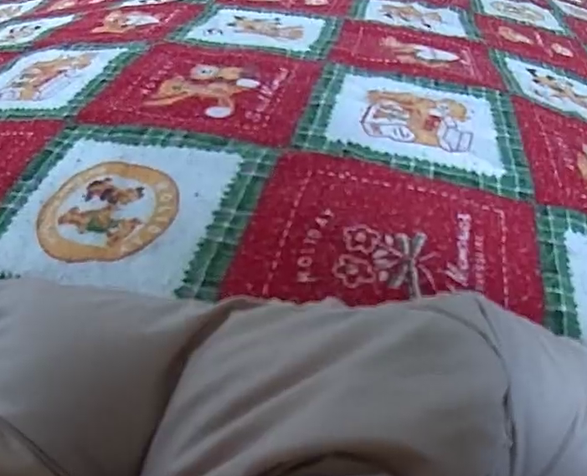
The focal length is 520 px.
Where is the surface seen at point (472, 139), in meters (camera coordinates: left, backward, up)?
(-0.076, -0.212, 0.046)

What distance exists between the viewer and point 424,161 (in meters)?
0.195

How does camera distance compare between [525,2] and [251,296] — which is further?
[525,2]

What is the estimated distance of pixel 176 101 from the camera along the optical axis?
0.724ft

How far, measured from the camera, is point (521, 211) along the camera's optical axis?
177 mm

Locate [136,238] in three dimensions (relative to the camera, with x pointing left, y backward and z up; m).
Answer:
(0.049, -0.156, 0.002)

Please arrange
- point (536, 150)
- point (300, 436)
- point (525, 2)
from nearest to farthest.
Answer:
1. point (300, 436)
2. point (536, 150)
3. point (525, 2)

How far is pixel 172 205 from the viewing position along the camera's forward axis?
16.7cm

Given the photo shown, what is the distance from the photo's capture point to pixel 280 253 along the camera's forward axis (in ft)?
0.503

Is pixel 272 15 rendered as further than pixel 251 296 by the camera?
Yes

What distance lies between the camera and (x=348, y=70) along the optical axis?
0.845ft

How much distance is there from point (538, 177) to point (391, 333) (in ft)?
0.468

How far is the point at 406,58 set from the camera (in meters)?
0.280

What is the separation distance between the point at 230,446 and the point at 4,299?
7.0cm

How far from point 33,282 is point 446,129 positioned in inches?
6.85

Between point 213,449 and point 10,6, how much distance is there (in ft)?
1.730

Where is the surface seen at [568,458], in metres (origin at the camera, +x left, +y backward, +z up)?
(-0.054, -0.082, -0.039)

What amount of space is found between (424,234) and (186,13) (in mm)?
258

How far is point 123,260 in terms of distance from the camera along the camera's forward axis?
14.9 cm

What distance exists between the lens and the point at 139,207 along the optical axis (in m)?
0.167

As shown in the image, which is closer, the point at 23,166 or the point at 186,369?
the point at 186,369

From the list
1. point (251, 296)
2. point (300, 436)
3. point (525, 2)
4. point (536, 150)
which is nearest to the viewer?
point (300, 436)

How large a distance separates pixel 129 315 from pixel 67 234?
0.068 m
